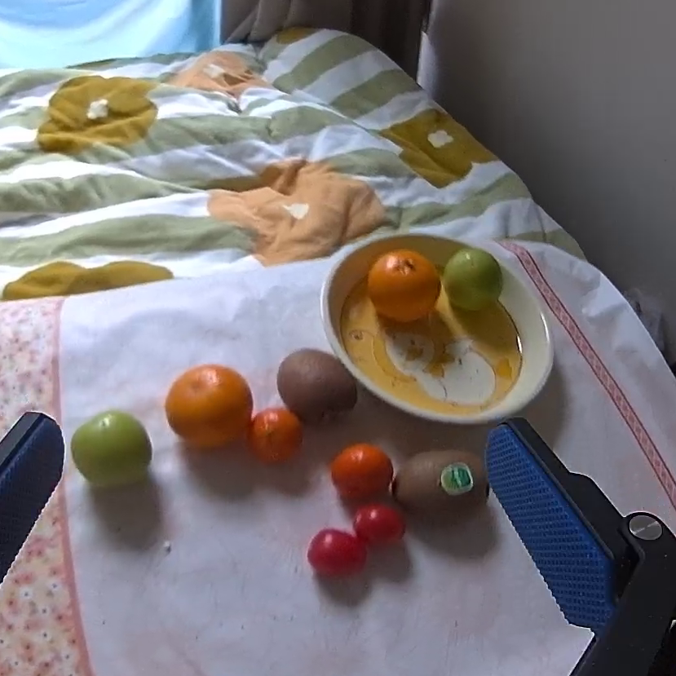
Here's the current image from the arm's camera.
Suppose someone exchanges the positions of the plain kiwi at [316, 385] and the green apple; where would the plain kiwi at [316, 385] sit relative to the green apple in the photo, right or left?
right

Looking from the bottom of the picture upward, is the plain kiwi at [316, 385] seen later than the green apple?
no

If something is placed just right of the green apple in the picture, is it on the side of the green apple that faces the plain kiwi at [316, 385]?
no

